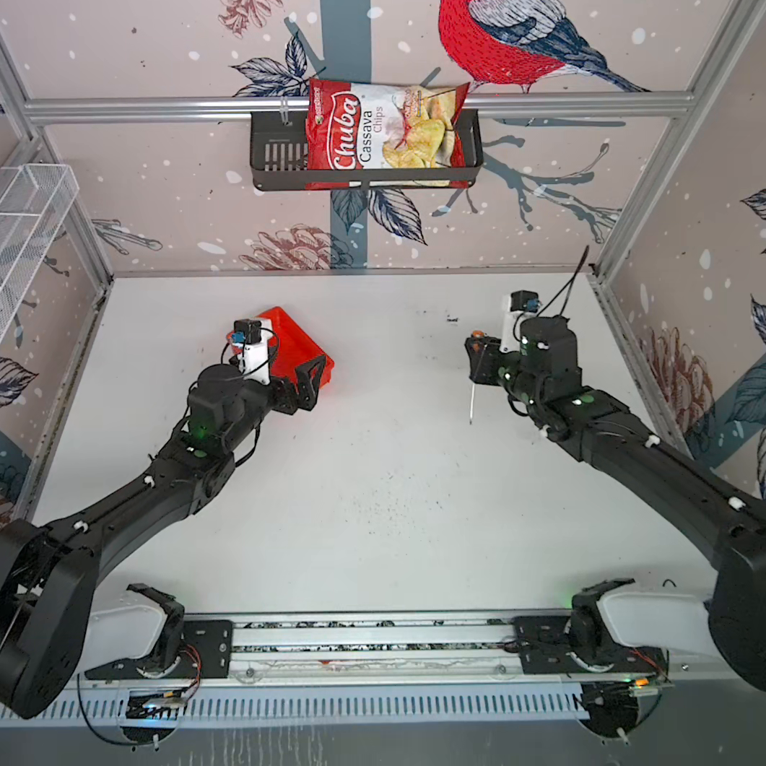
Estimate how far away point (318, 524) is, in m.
0.863
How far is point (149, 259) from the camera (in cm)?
124.1
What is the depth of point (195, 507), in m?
0.607
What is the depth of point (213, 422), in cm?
62.8
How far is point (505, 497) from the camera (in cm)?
89.7
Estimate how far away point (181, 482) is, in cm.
58.8
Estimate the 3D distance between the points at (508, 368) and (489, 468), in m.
0.278
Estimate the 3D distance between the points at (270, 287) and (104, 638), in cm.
83.9
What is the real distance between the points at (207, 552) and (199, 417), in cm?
32.2
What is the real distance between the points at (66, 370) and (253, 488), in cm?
51.7
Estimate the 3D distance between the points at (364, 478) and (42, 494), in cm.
55.9
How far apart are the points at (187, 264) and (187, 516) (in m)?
0.772
